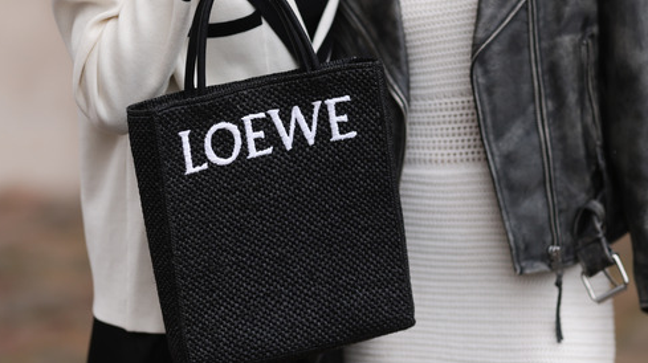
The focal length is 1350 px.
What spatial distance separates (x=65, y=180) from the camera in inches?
294

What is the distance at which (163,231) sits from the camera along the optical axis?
6.99 feet

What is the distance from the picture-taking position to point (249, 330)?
7.12 ft

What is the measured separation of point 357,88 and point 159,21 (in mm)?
337

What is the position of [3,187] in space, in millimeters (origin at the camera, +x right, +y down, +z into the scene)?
(-1746, 32, 7433)

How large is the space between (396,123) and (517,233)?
0.31 meters

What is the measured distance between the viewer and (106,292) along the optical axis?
2.53 m

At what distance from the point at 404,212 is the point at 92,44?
0.72 m

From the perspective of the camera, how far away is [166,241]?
6.99ft

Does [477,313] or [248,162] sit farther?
[477,313]

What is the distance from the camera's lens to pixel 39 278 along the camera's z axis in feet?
21.5

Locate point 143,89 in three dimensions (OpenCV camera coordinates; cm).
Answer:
(-30, -15, 223)

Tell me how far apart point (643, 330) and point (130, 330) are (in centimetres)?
348

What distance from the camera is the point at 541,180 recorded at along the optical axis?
98.1 inches

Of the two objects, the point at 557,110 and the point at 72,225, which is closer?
the point at 557,110

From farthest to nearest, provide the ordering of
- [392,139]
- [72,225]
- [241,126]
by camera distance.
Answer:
[72,225] → [392,139] → [241,126]

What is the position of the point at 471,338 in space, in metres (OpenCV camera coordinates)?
(0.28, 0.30, 2.60)

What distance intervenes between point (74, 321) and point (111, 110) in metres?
3.92

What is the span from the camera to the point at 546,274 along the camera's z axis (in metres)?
2.54

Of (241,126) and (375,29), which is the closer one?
(241,126)

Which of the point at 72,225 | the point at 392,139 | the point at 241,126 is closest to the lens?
the point at 241,126

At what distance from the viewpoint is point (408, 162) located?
2618mm

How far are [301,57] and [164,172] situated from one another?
0.98 feet
